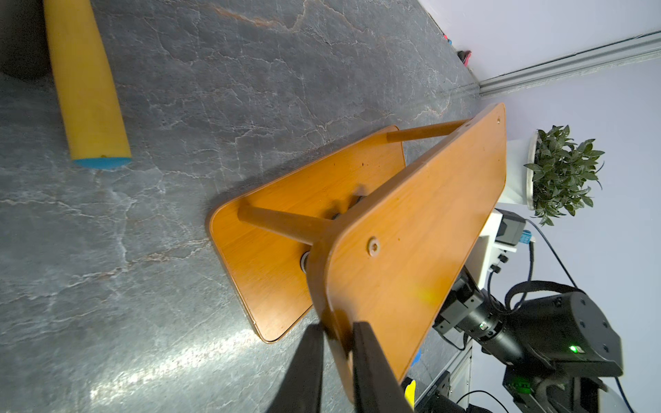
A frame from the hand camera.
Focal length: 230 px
please estimate depth for the spot at 362,124
[inches] A rough figure will do. -> 12 in
please estimate depth for the spot at 121,32
[inches] A rough figure will do. -> 6 in
please estimate depth for the spot at 337,342
[inches] A rough figure will do. -> 3 in
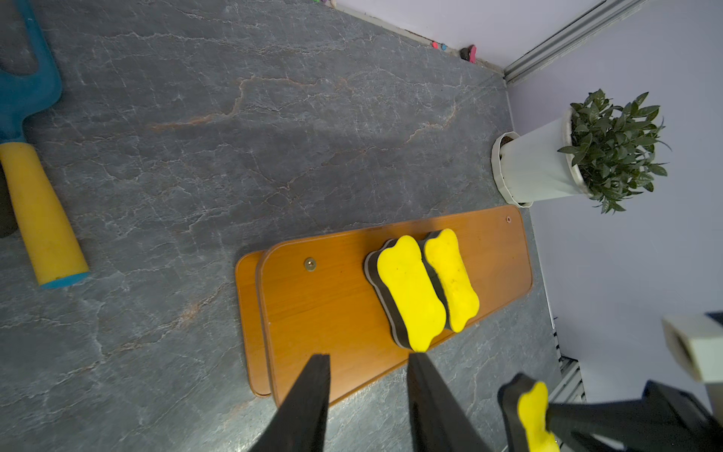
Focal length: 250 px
please estimate depth for the spot at 564,115
[inches] A rough figure will do. -> 18 in
please estimate depth for the spot at 630,356
[inches] A rough figure will do. -> 22 in
please estimate depth for the spot at 430,59
[inches] A rough figure will do. -> 19 in
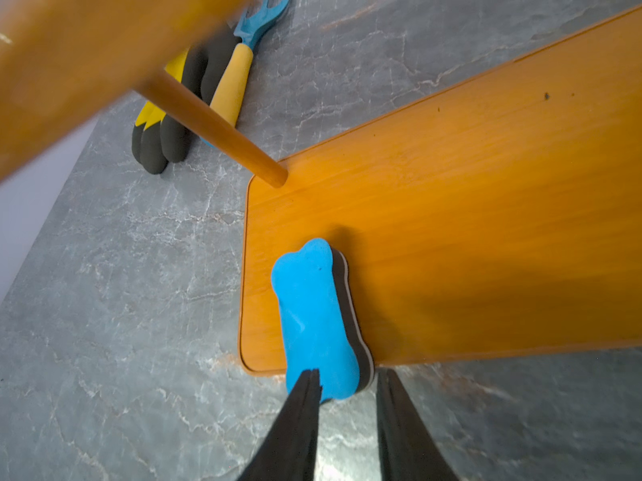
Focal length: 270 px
please estimate depth for the spot at 392,352
[inches] A rough figure will do. -> 5 in
please estimate depth for the spot at 526,43
[inches] A rough figure will do. -> 6 in
please estimate depth for the spot at 200,54
[inches] A rough figure will do. -> 11 in
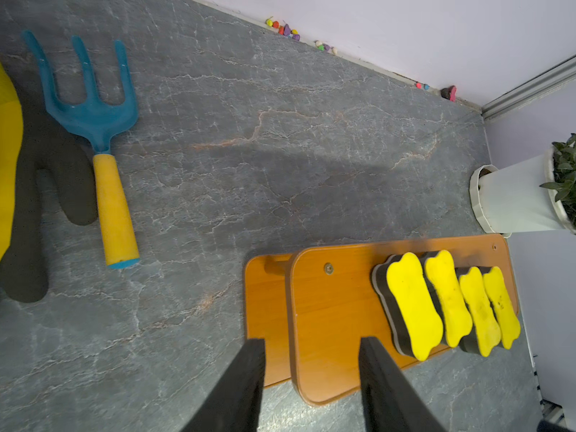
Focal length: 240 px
please estimate depth for the spot at 173,121
[inches] A rough figure will do. -> 11 in
please estimate depth for the spot at 169,19
[inches] A rough figure will do. -> 12 in
please estimate depth for the spot at 215,139
[inches] A rough figure will do. -> 12 in
